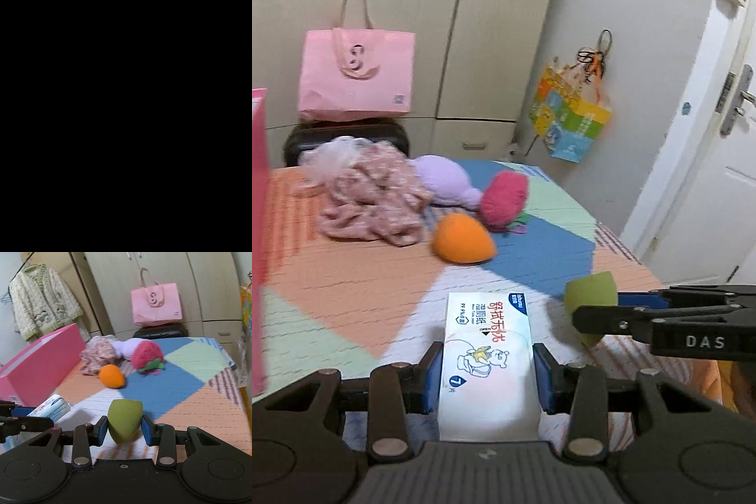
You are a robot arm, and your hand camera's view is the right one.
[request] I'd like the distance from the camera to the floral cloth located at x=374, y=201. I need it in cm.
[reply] Approximately 28.4cm.
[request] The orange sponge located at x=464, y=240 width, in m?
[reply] Around 0.050m across.
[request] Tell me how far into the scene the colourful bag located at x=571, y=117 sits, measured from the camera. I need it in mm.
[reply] It's 809mm away.
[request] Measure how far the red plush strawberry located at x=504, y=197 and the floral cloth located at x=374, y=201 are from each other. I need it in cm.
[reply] Roughly 12.0cm in a straight line.
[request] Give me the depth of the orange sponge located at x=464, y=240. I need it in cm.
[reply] Close to 27.2cm.
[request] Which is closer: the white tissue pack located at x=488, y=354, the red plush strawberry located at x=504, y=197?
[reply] The white tissue pack is closest.
